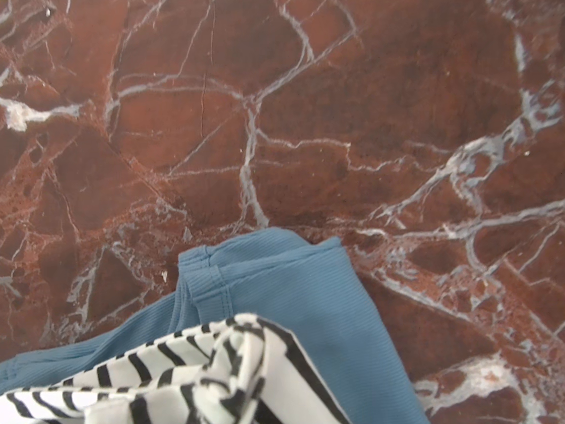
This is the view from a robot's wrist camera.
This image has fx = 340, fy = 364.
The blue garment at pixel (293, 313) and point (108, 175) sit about 0.15 m from each other.
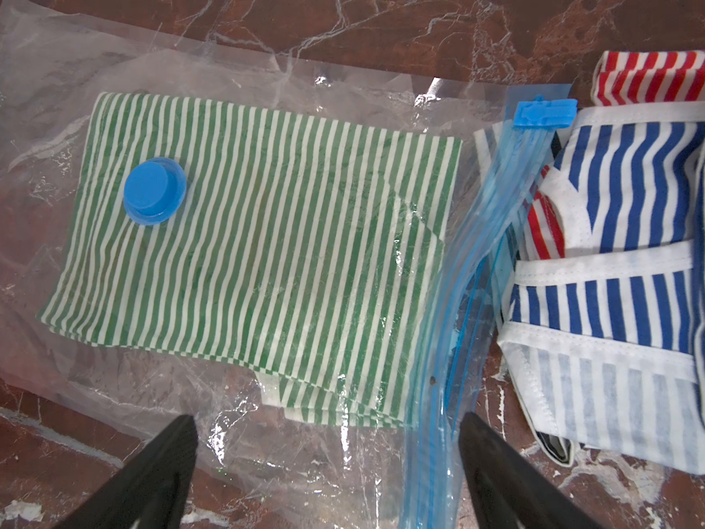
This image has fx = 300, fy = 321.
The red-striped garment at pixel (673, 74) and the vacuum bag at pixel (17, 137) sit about 0.49 m from each other.
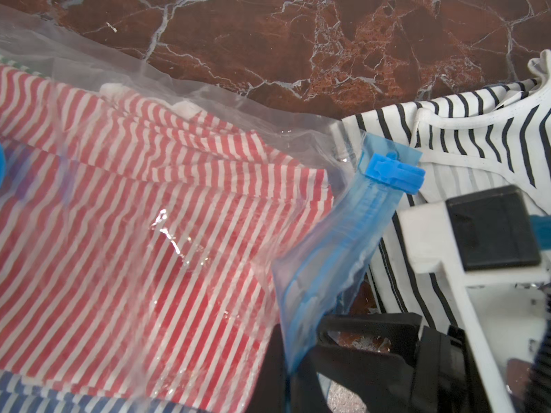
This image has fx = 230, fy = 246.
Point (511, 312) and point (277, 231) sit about 0.14 m from each other.
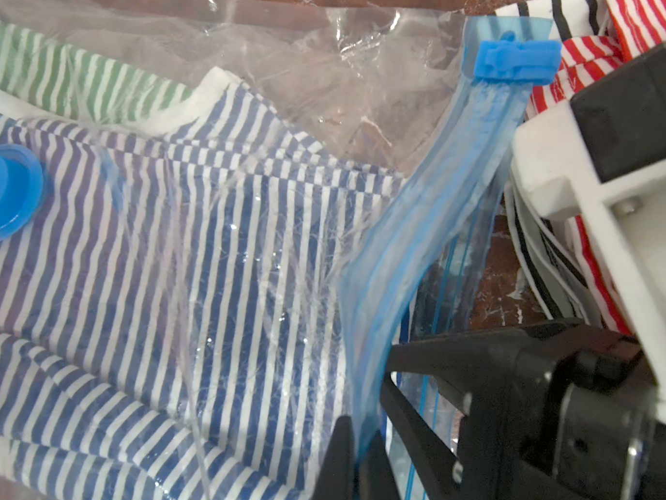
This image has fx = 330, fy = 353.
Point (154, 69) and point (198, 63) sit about 0.03 m from each other.
